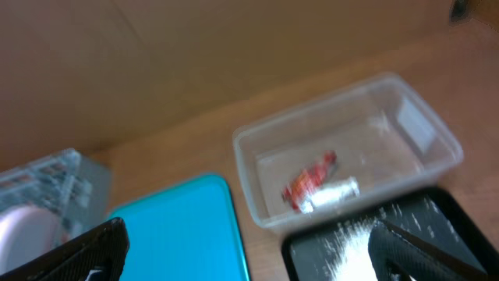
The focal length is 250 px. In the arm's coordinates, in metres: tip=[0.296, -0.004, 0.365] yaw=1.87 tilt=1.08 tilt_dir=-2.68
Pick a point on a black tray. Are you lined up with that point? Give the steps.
Black tray: at (486, 258)
Spot straight below the gripper: below the image
Error right in the image: about 0.236 m
Error up in the image: about 0.047 m
Image right, in the arm's axes = (cos(yaw), sin(yaw)) = (cos(1.87), sin(1.87)) = (-0.295, 0.956)
Image up, in the arm's axes = (-sin(yaw), cos(yaw)) = (-0.956, -0.295)
Move = error right * image right + error up * image up = 0.236 * (-0.295, 0.956) + 0.047 * (-0.956, -0.295) = (-0.115, 0.212) m
New position = tip + move = (0.296, -0.004) + (-0.115, 0.212) = (0.181, 0.208) m
Length of the move = sqrt((-0.115)^2 + 0.212^2) = 0.241 m
Lined up (within 0.02 m)? 0.241 >= 0.02, so no
